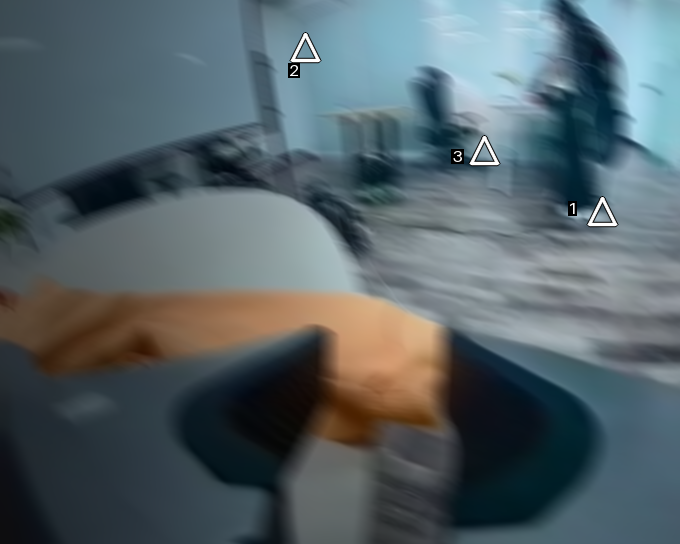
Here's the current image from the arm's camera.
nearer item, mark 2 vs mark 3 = mark 3
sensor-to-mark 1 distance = 1.4 m
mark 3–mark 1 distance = 1.7 m
